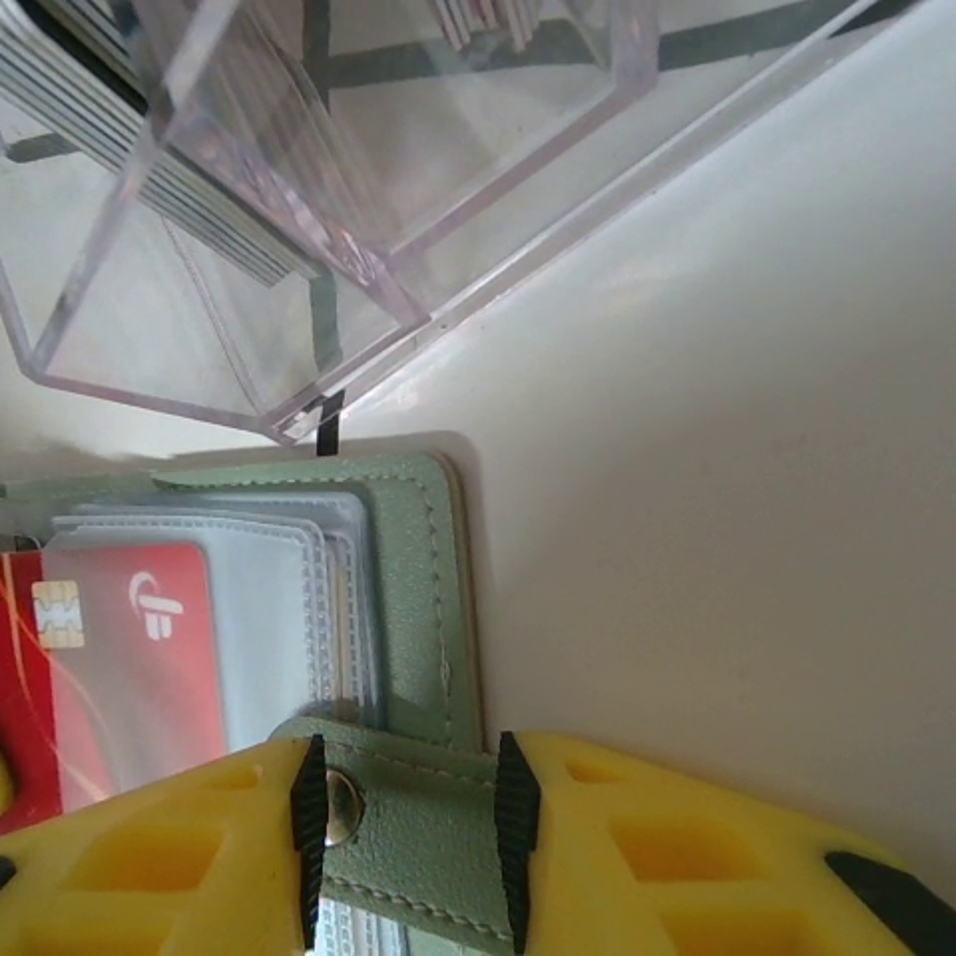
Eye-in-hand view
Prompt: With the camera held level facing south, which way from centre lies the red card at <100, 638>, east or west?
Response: East

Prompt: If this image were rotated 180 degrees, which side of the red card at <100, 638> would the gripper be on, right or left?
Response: Left

